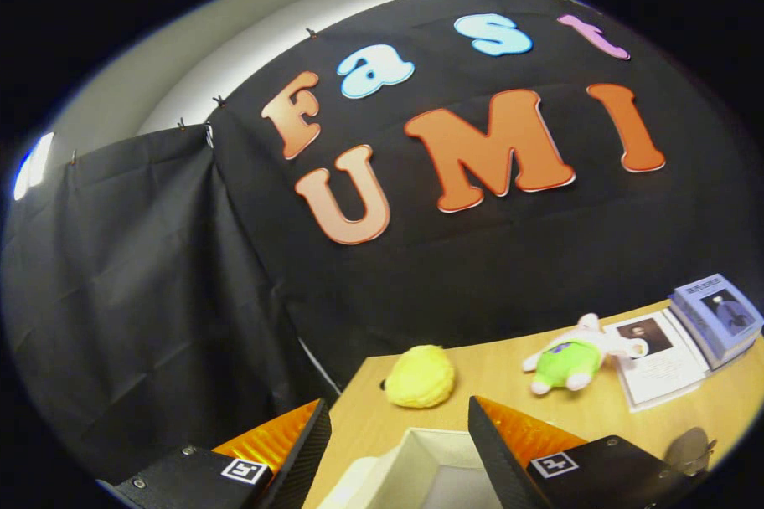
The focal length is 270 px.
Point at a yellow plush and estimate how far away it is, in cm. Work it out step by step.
Pixel: (420, 377)
Edge pixels: (386, 377), (456, 377)
Apparent size = 456 - 386 = 70 px
Actual size ≈ 14.4 cm
Distance = focal length × actual size / apparent size = 270 × 14.4 / 70 = 55.5 cm
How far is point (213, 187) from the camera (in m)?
0.815
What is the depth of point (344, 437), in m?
0.516
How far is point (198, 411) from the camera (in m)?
0.589
